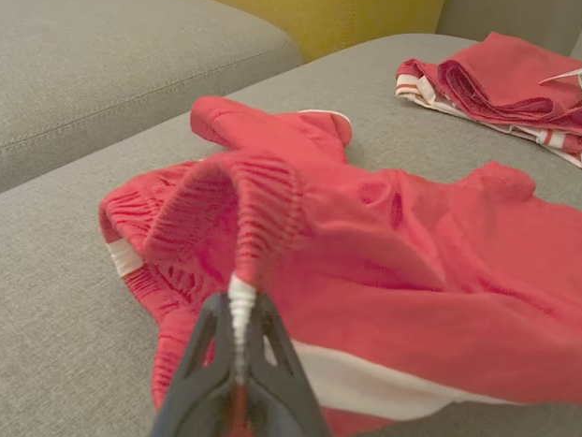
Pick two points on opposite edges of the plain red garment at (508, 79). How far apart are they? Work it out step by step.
Physical size ≈ 12.9 cm
Endpoints: (418, 69), (580, 88)
Size in pixels = √((580 - 418)² + (88 - 69)²) = 163 px
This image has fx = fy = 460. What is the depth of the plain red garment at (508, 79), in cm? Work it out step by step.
Distance = focal length · physical size / size in pixels = 460 · 12.9 / 163 = 36.4 cm
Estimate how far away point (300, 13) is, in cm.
71.0
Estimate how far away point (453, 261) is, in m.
0.225
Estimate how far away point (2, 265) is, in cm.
25.7
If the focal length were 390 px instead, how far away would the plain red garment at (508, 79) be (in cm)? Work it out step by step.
Distance = focal length · physical size / size in pixels = 390 · 12.9 / 163 = 30.9 cm
